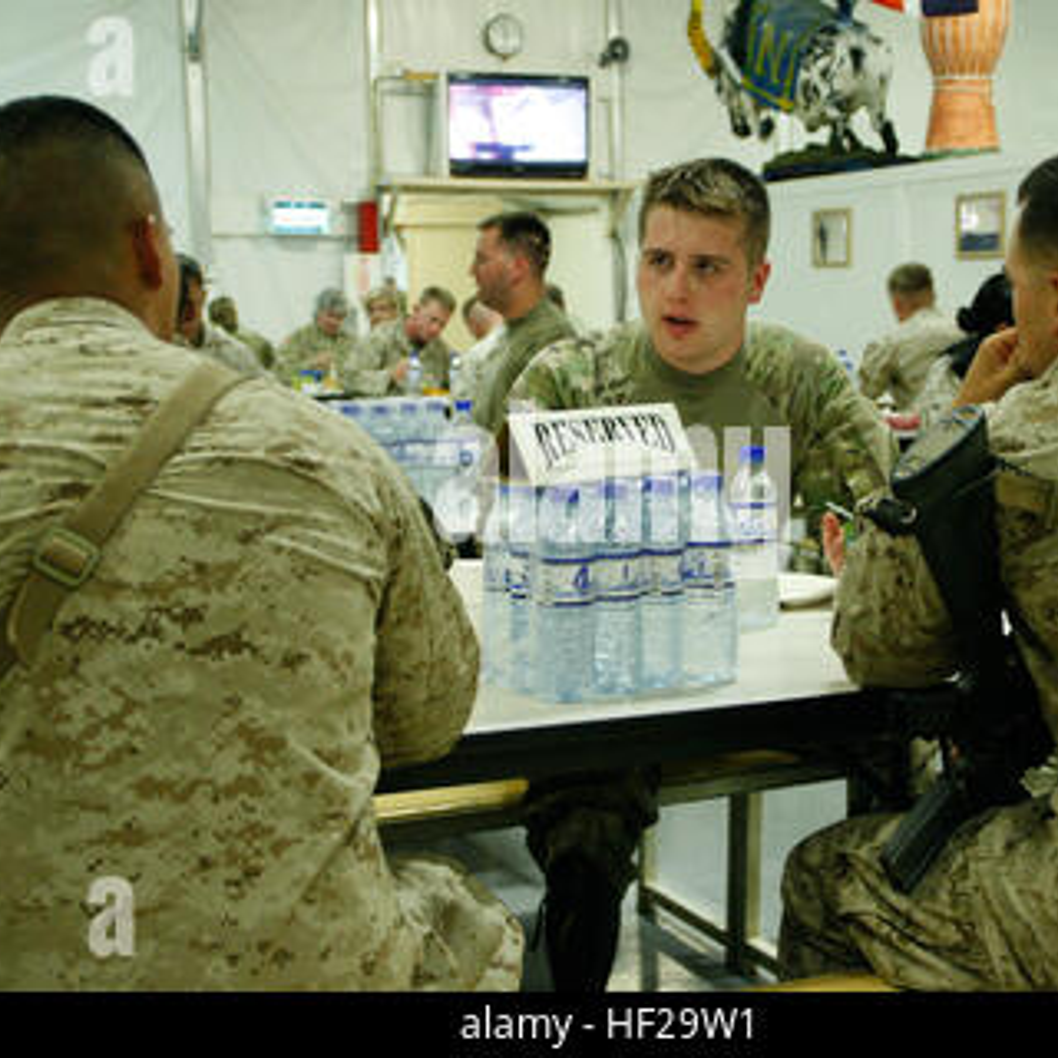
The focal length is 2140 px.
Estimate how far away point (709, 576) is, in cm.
236.6
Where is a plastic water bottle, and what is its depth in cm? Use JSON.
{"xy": [662, 586], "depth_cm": 233.1}
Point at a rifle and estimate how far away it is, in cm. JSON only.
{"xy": [986, 649], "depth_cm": 223.3}
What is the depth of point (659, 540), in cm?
232.0
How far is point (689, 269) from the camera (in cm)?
311.0
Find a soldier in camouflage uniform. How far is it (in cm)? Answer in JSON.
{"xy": [715, 398], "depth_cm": 322.0}
